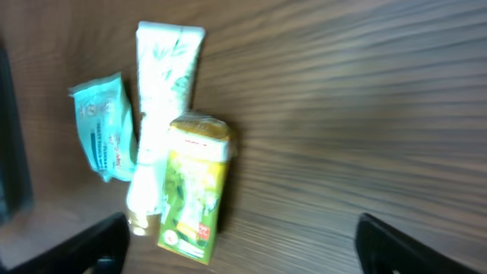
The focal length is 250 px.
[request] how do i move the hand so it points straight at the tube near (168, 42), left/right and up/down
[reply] 0.071 metres left and 0.055 metres up should do it.
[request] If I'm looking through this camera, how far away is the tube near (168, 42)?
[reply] 0.236 metres.
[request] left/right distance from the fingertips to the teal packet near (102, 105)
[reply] My estimate is 0.163 metres left.
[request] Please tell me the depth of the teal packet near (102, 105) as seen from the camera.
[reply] 0.286 metres from the camera.
